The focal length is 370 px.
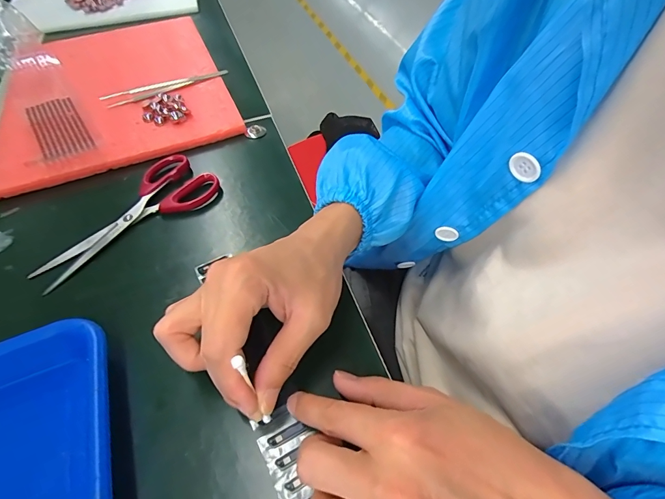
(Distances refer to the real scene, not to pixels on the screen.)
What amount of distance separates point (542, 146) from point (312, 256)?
153 mm

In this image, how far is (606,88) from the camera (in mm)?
174

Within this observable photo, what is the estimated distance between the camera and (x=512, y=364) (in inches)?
9.73

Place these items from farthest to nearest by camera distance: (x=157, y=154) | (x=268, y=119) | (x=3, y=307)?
(x=268, y=119) → (x=157, y=154) → (x=3, y=307)

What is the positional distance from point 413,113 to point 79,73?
46.5 centimetres

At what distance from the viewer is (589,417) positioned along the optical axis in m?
0.212

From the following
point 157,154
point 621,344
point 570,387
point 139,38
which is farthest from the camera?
point 139,38

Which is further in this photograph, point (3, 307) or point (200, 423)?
point (3, 307)

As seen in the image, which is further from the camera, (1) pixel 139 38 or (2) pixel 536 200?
(1) pixel 139 38

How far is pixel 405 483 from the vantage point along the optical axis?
16.9 centimetres

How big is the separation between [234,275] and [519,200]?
0.621ft

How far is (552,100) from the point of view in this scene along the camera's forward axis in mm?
197

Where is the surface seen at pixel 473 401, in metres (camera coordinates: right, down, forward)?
(0.115, 0.123, 0.300)

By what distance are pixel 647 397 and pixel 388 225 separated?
0.197 metres

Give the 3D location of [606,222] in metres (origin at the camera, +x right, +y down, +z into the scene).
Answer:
(0.142, -0.014, 0.188)

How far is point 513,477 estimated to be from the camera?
18.1 centimetres

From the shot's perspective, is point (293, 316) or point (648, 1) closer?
point (648, 1)

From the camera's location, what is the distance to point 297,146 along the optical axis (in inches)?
36.49

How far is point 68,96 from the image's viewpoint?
472mm

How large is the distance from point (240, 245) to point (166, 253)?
6.5 cm

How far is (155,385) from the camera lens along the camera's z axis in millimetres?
259

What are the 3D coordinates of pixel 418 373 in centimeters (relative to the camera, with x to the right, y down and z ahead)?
(8.9, 12.8, 38.2)

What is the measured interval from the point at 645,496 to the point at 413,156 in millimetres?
278
